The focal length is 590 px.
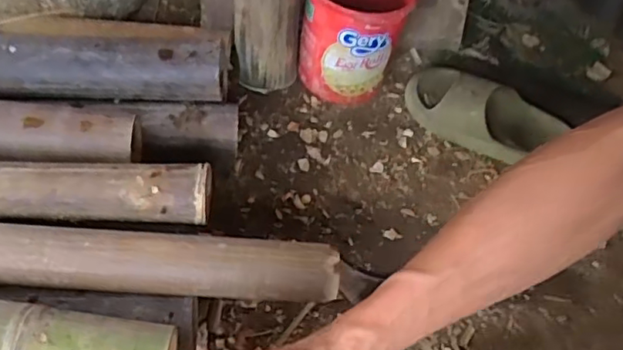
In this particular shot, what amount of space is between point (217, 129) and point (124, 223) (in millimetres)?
173

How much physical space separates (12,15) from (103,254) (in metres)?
0.457

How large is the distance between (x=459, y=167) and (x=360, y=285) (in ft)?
0.759

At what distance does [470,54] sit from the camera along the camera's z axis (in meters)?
0.911

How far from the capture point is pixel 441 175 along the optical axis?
30.50 inches

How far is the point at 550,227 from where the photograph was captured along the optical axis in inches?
15.62

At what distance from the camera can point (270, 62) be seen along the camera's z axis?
792 mm

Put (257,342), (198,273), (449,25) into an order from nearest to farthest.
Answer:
(198,273), (257,342), (449,25)

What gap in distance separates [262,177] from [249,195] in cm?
3.2

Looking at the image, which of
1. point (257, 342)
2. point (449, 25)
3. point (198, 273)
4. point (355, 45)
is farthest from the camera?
point (449, 25)

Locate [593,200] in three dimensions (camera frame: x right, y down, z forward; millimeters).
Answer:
(184, 17, 393)

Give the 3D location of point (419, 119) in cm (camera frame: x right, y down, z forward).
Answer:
(14.8, -7.6, 82.3)

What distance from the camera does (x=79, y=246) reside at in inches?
21.00

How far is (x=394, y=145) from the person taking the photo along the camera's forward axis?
0.811 metres

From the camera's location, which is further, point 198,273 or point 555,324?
point 555,324

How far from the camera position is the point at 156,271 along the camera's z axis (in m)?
0.542

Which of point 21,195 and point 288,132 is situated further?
point 288,132

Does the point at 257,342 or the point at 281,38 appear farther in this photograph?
the point at 281,38

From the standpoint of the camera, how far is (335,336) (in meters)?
0.396

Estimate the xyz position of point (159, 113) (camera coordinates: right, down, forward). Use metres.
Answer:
(-0.184, -0.074, 0.701)

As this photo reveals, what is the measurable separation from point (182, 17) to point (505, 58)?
0.504 m

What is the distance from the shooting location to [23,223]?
0.571 m

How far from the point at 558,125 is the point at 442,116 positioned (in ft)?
0.518
